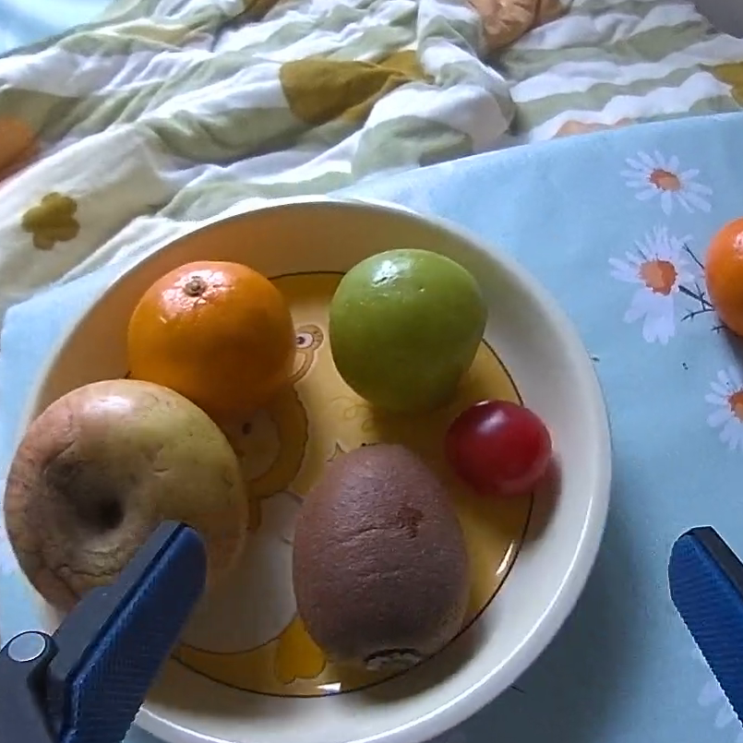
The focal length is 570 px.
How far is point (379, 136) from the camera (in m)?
0.47
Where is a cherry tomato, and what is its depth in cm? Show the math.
Pixel: (497, 448)
Edges: (445, 448), (552, 448)
Span in pixels = 552 - 445 = 107 px
Actual span ≈ 3.2 cm
Distance from the camera = focal length * actual span / span in pixels = 570 * 3.2 / 107 = 17.0 cm
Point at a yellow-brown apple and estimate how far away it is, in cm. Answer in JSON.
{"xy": [103, 486], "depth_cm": 12.3}
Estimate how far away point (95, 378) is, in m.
0.19
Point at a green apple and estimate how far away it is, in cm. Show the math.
Pixel: (408, 329)
Edges: (366, 401), (439, 254)
Span in pixels = sqrt((439 - 366)^2 + (401 - 254)^2) = 164 px
Actual span ≈ 5.2 cm
Distance from the camera = focal length * actual span / span in pixels = 570 * 5.2 / 164 = 18.1 cm
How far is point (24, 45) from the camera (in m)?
0.87
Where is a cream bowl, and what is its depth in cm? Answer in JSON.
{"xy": [565, 376], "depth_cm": 18.2}
